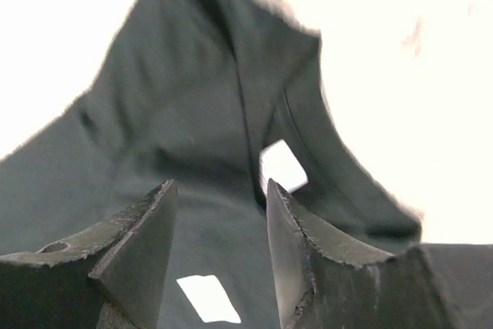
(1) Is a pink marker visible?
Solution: No.
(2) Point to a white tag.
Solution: (205, 299)
